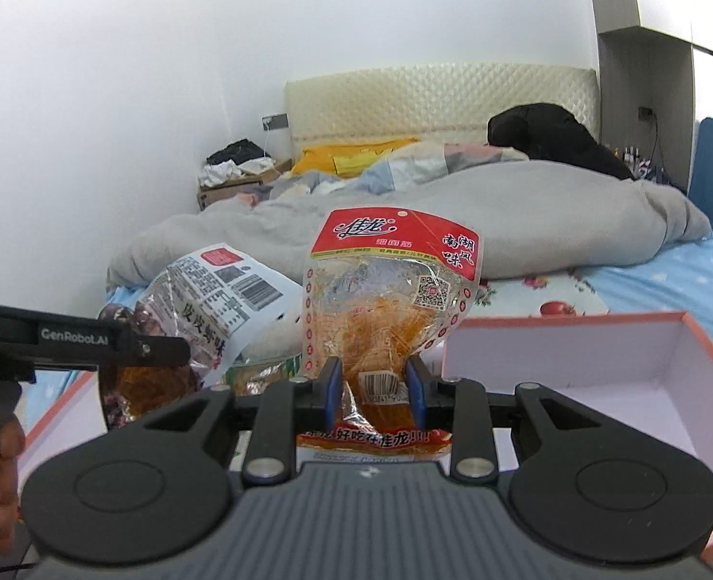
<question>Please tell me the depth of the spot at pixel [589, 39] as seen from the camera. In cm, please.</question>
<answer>135</answer>
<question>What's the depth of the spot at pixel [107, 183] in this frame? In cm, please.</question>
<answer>121</answer>
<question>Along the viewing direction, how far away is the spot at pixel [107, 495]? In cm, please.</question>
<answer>4</answer>
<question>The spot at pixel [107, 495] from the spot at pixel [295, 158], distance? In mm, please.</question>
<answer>2175</answer>
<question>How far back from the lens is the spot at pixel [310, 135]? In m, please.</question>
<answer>1.94</answer>
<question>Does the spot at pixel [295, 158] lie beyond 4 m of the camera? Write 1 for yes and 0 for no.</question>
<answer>0</answer>
